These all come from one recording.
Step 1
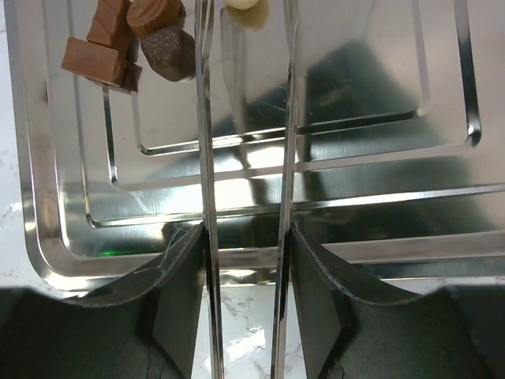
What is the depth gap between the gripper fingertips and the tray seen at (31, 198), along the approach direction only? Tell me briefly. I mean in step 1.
The tray seen at (31, 198): 0.053 meters.
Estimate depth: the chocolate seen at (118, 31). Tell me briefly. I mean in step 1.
Looks like 0.193 meters.
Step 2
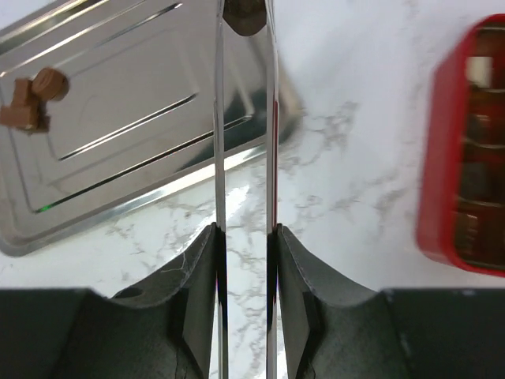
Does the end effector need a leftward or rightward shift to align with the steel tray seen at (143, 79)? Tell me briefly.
From what I can see, left.
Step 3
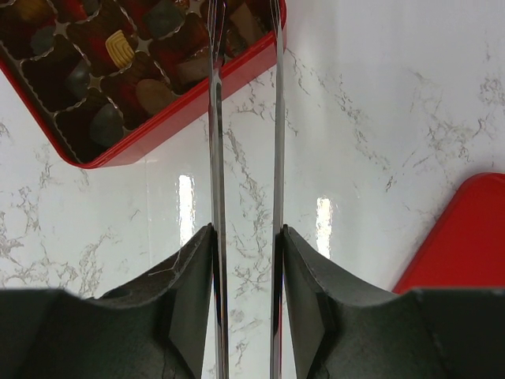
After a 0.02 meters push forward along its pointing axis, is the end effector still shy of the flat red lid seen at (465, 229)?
yes
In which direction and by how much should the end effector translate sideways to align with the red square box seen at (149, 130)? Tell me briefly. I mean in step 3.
Approximately 0.066 meters to the left.
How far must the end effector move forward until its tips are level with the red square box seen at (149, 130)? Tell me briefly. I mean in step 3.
0.086 meters more.
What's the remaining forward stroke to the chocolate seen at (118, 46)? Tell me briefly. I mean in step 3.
Something like 0.149 meters.
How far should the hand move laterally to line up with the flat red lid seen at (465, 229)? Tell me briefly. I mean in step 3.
Maybe 0.173 meters to the right.
